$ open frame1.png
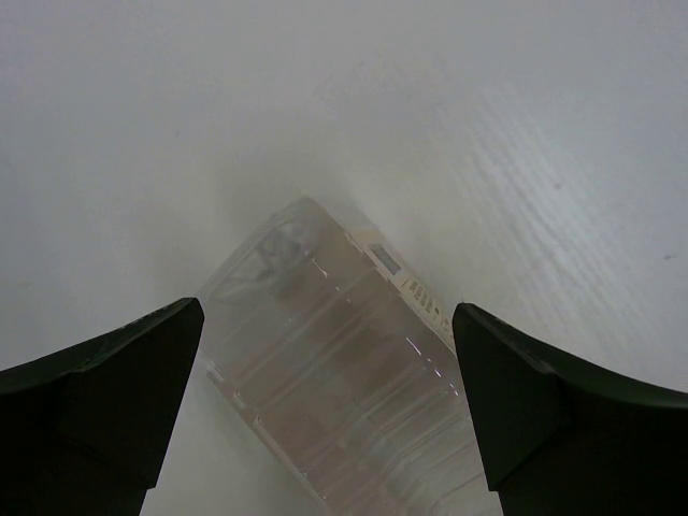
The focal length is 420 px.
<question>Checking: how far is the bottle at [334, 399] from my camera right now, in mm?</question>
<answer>225 mm</answer>
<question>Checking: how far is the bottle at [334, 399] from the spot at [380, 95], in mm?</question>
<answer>159 mm</answer>
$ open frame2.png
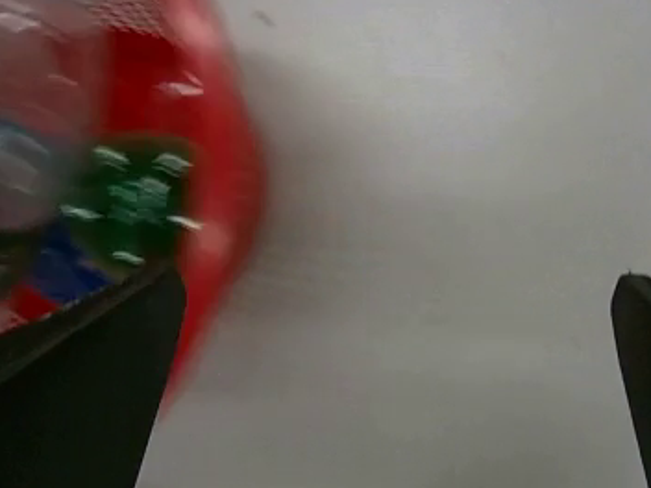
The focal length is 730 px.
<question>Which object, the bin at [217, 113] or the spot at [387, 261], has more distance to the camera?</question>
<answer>the spot at [387, 261]</answer>
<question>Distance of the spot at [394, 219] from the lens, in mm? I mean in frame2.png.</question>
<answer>436 mm</answer>
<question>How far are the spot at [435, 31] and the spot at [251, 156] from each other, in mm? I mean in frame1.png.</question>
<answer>113 mm</answer>
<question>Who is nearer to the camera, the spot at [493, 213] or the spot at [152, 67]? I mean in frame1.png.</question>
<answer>the spot at [493, 213]</answer>
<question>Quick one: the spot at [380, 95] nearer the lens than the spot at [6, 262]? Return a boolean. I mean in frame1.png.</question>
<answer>true</answer>
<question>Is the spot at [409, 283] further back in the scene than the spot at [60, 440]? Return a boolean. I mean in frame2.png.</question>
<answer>true</answer>
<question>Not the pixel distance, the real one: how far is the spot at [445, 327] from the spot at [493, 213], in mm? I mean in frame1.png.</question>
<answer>60 mm</answer>
